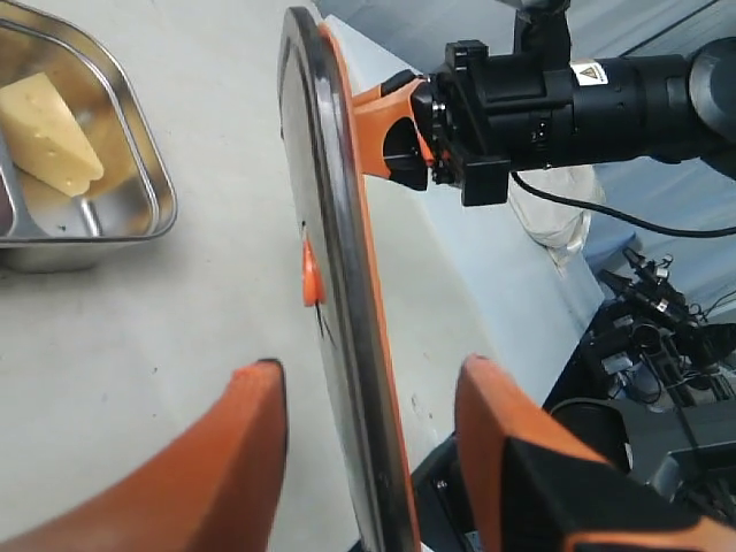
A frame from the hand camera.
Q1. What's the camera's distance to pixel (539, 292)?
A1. 131.7 centimetres from the camera.

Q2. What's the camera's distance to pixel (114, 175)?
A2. 36.9 centimetres from the camera.

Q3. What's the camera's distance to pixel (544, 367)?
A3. 107.5 centimetres from the camera.

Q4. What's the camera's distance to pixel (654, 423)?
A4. 45.8 centimetres from the camera.

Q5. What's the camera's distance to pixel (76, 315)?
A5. 33.0 centimetres from the camera.

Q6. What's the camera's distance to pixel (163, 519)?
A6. 6.4 centimetres from the camera.

